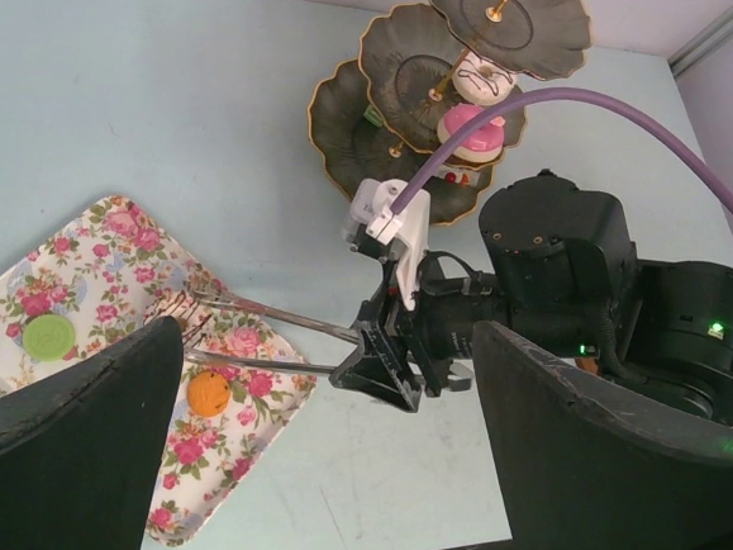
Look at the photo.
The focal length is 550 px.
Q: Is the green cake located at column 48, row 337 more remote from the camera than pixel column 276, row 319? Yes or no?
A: No
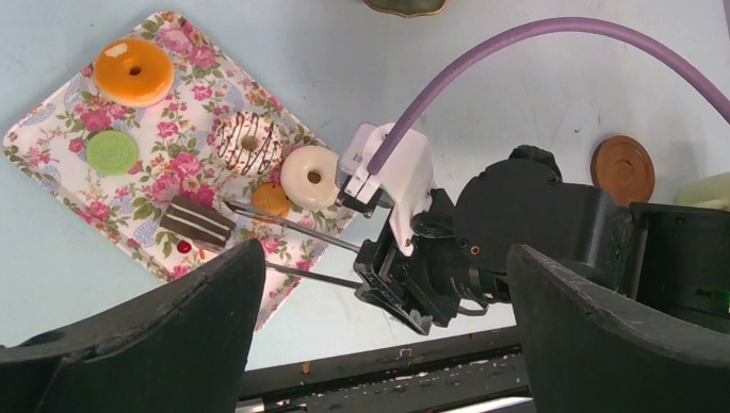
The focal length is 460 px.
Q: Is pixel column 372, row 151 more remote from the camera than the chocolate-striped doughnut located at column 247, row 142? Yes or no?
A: No
